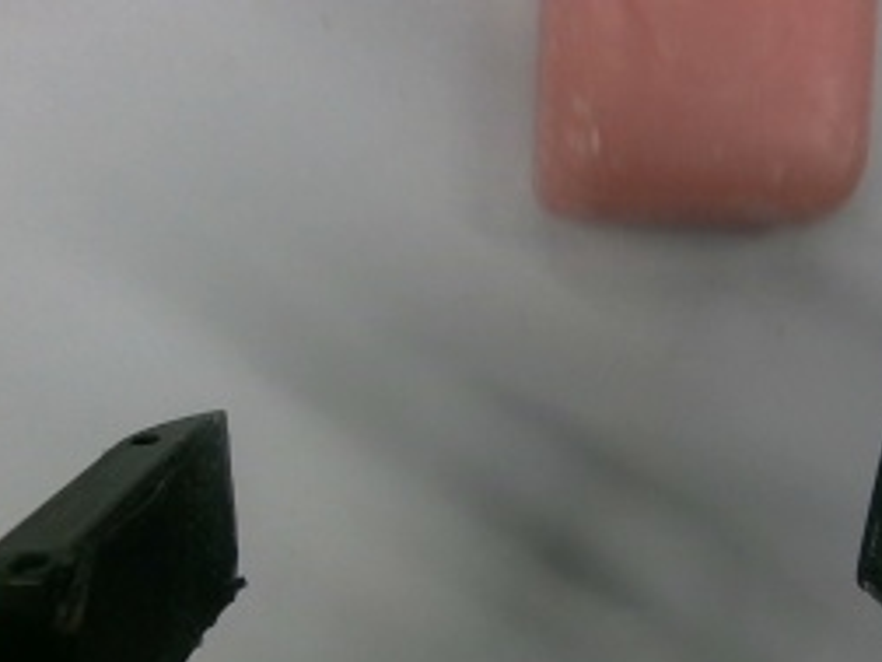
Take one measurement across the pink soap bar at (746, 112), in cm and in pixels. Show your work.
True size ≈ 5.3 cm
Edges: (540, 112), (866, 112)
Size in pixels = 866 - 540 = 326 px
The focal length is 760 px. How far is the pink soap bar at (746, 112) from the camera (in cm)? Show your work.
Distance = focal length × true size / size in pixels = 760 × 5.3 / 326 = 12.4 cm
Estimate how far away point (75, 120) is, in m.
0.15
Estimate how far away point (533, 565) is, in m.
0.16
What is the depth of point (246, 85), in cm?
15.2
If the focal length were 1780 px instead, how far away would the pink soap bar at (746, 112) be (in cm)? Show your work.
Distance = focal length × true size / size in pixels = 1780 × 5.3 / 326 = 28.9 cm
